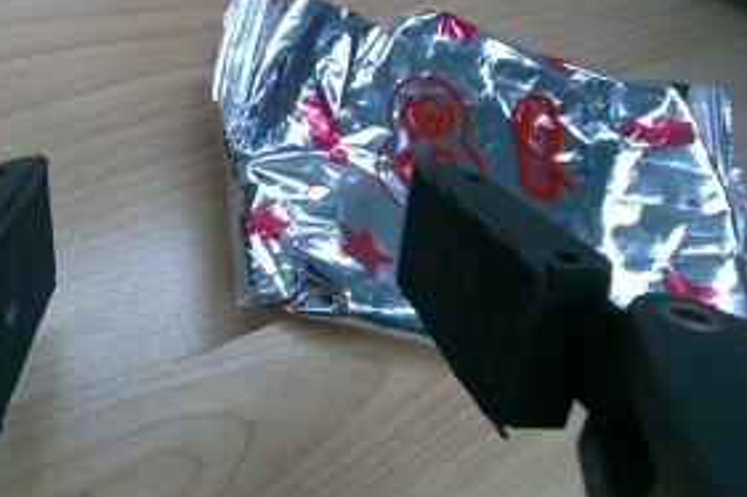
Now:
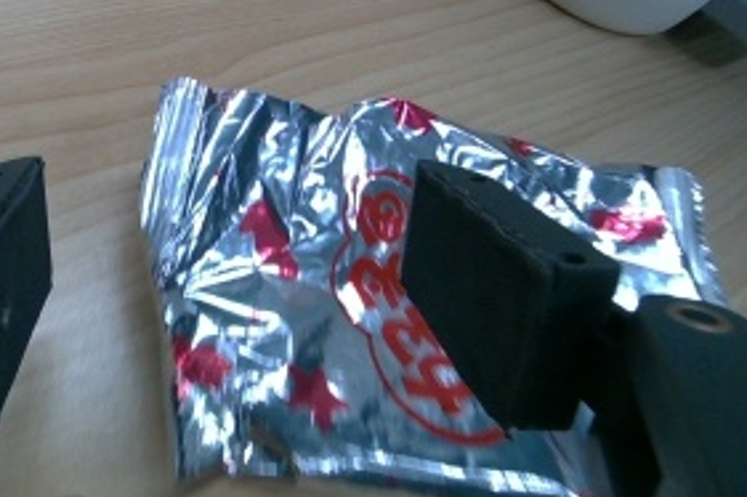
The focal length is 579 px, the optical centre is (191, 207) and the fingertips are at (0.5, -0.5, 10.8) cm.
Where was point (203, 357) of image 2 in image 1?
[263, 216]
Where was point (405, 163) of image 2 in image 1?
[446, 70]
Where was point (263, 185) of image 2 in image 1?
[318, 83]
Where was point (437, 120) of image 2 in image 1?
[478, 34]
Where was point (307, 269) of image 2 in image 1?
[355, 157]
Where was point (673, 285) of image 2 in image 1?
[701, 185]
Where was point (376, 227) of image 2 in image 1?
[418, 124]
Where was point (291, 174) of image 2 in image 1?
[342, 74]
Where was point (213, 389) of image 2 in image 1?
[273, 241]
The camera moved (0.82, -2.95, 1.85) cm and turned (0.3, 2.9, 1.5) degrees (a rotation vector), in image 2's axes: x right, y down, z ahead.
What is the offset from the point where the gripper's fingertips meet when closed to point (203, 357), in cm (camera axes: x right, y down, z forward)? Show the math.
Match in image 1: (263, 216)
Lens distortion: small
With the camera's turn undone = (263, 216) rotated by (-0.3, -2.9, -1.5) degrees = (234, 217)
Parallax in y = 217 − 357 = -140 px
Pixels from centre = 217 − 207 = 10 px
Depth = (focal length × move down − pixels from centre × move ahead) ÷ parallax = (579 × (-2.95) − 10 × 1.85) ÷ (-140) = (-1708.05 − 18.5) ÷ (-140) = -1726.55 ÷ (-140) = 12.3 cm
Right of the camera = (x − centre x) × depth ÷ focal length = (203 − 191) × 12.3 ÷ 579 = 0.3 cm
Down from the camera = (y − centre y) × depth ÷ focal length = (357 − 207) × 12.3 ÷ 579 = 3.2 cm
Offset = (right, down, depth) − fingertips = (0.3, 3.2, 12.3) − (0.5, -0.5, 10.8) = (-0.2, 3.7, 1.5) cm
Between the fingers? no
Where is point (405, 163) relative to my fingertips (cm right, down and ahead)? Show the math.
Match in image 1: (446, 70)
Lens distortion: small
With the camera's turn undone = (446, 70) rotated by (-0.3, -2.9, -1.5) degrees = (408, 70)
Parallax in y = 70 − 163 = -93 px
Pixels from centre = 70 − 207 = -137 px
Depth = (focal length × move down − pixels from centre × move ahead) ÷ parallax = (579 × (-2.95) − (-137) × 1.85) ÷ (-93) = (-1708.05 − (-253.45)) ÷ (-93) = -1454.6 ÷ (-93) = 15.6 cm
Right of the camera = (x − centre x) × depth ÷ focal length = (405 − 191) × 15.6 ÷ 579 = 5.8 cm
Down from the camera = (y − centre y) × depth ÷ focal length = (163 − 207) × 15.6 ÷ 579 = -1.2 cm
Offset = (right, down, depth) − fingertips = (5.8, -1.2, 15.6) − (0.5, -0.5, 10.8) = (5.3, -0.7, 4.8) cm
Between the fingers? no
